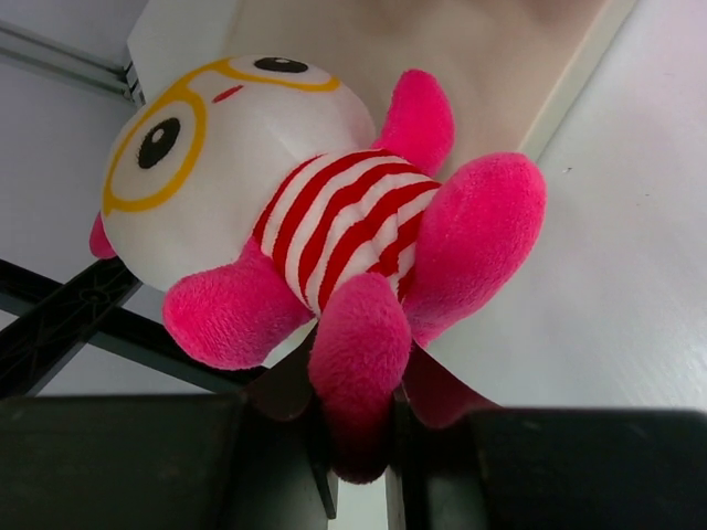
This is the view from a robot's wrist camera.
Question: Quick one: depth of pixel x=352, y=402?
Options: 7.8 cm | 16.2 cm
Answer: 7.8 cm

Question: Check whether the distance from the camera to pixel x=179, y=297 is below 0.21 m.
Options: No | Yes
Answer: Yes

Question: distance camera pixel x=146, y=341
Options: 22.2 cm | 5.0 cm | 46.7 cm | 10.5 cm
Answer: 22.2 cm

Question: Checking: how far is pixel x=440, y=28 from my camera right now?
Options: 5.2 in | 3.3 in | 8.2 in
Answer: 8.2 in

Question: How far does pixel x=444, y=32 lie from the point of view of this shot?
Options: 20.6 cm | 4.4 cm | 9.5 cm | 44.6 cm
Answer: 20.6 cm

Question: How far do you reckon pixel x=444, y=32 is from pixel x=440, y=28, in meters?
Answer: 0.004 m.

